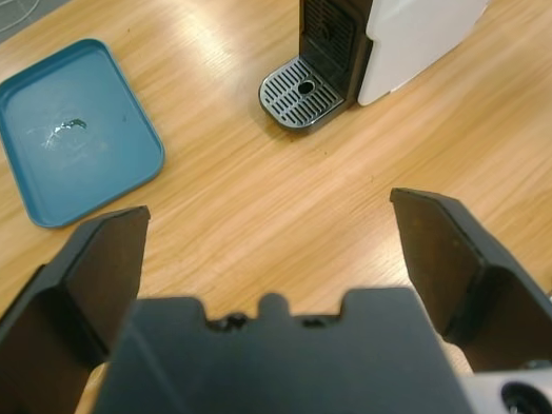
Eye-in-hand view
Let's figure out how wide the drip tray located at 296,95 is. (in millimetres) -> My estimate is 85 millimetres.
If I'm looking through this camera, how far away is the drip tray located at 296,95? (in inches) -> I'd estimate 14.1 inches.
